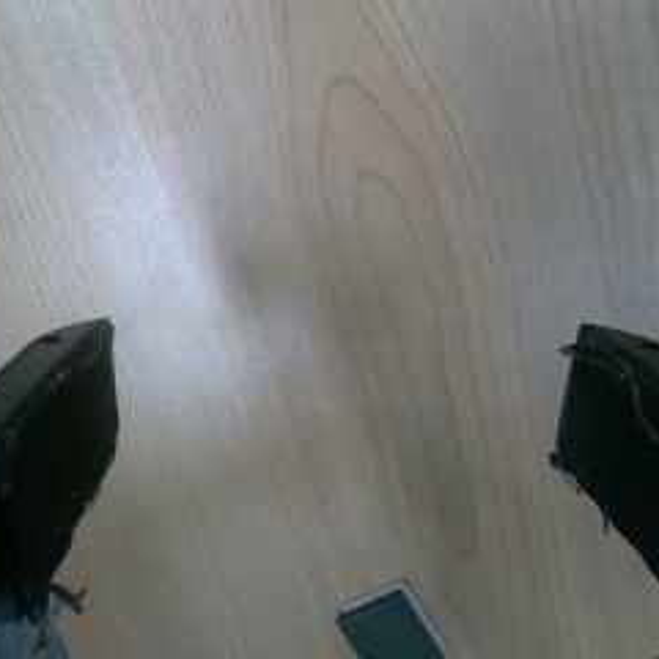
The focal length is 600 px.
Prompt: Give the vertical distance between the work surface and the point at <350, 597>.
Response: 0.0in

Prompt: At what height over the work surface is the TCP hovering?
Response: 1.4in

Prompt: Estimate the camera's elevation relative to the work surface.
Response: 5.7in

